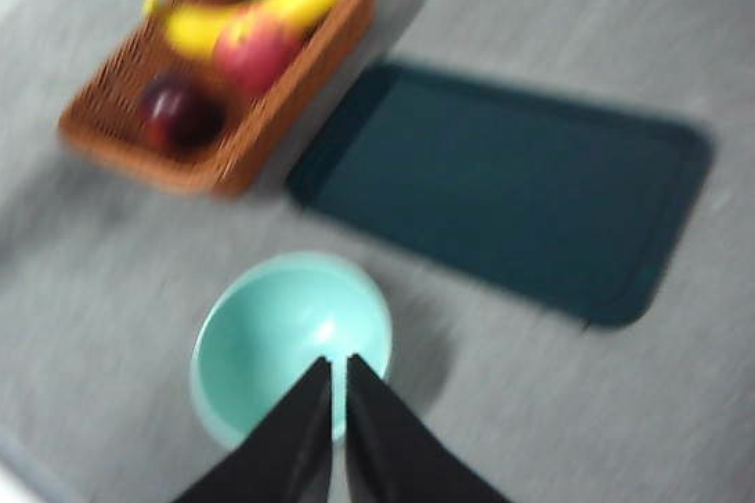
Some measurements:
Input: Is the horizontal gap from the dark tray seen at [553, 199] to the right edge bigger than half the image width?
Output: No
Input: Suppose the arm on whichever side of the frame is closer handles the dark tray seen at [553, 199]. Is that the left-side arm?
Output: No
